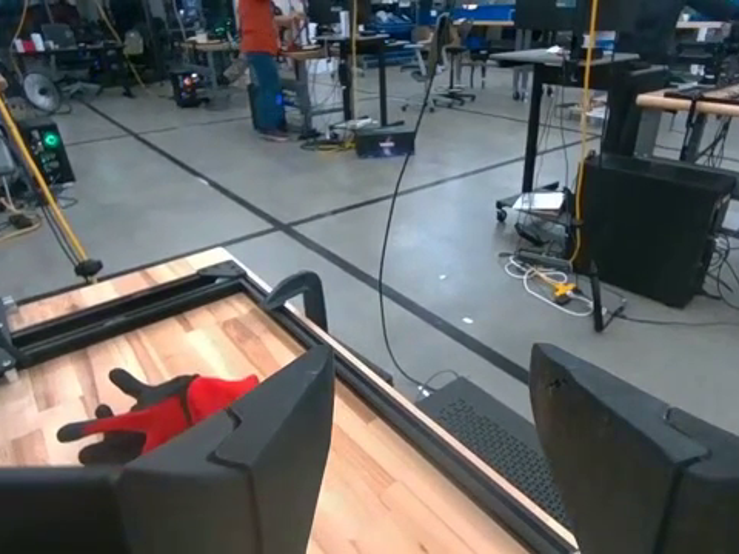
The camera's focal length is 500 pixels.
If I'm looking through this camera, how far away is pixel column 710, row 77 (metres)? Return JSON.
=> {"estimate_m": 2.41}
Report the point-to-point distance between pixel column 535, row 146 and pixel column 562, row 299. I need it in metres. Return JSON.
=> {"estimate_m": 1.26}
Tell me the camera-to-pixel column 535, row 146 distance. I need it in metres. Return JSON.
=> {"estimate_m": 3.17}
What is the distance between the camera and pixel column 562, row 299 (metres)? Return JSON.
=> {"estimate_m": 2.35}
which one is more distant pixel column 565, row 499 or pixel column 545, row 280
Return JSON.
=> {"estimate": "pixel column 545, row 280"}
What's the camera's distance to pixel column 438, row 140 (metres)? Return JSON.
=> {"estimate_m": 5.13}
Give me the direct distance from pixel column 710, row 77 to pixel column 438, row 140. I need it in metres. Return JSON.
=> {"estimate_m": 2.92}
